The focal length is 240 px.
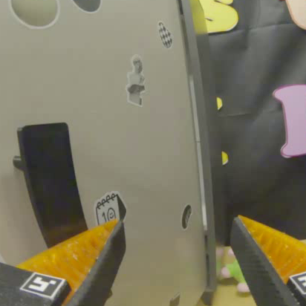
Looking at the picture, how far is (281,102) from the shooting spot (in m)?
0.87

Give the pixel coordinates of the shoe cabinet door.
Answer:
(73, 103)

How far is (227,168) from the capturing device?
0.99 meters

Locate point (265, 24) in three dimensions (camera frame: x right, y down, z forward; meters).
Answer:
(0.482, -0.630, 0.831)

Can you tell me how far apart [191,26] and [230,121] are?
626 mm

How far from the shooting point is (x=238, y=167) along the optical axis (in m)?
0.98

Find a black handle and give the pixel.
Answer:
(51,185)

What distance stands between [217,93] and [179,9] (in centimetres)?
60.5

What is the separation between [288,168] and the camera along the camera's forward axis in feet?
2.96

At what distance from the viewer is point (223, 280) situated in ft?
2.13

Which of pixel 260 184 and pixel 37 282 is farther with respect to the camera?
pixel 260 184

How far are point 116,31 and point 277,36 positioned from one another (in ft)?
2.96

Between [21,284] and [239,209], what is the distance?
3.448ft

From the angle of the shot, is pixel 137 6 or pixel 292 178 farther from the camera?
pixel 292 178

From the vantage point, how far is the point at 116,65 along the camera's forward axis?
0.838ft

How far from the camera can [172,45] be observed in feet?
1.22

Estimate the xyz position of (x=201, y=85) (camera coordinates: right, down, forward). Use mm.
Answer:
(87, -139, 417)

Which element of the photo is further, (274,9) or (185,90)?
(274,9)

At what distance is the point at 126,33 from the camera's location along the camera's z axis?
268 millimetres
